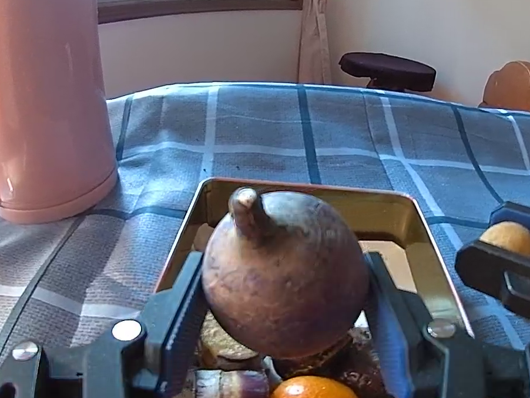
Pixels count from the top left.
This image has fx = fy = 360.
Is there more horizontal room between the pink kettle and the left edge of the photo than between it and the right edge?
No.

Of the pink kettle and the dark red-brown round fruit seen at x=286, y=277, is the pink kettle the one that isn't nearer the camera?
Yes.

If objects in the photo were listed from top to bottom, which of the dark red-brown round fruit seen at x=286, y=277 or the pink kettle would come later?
The dark red-brown round fruit.

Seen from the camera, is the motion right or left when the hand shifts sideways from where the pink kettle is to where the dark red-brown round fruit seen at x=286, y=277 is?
Right.

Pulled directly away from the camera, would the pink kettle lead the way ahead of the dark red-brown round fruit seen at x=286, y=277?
Yes.

